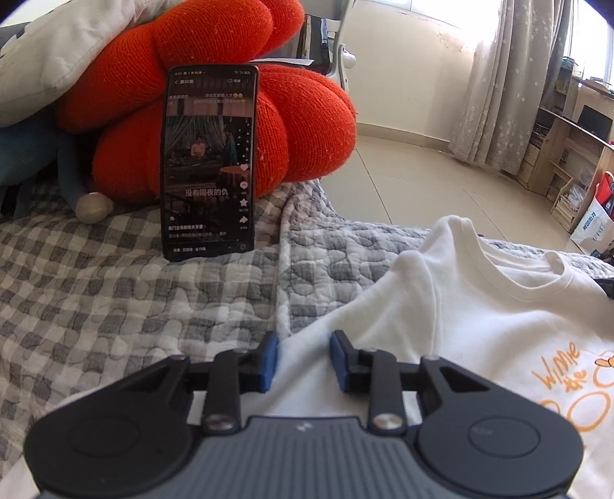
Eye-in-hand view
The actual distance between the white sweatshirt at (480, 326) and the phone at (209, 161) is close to 23.1 centimetres.
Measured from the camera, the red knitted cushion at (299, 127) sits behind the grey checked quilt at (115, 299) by 7.0 centimetres.
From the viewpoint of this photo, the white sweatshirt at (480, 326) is 16.5 centimetres away.
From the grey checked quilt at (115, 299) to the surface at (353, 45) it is 207.8 centimetres.
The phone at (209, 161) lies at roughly 20.3 centimetres from the camera.
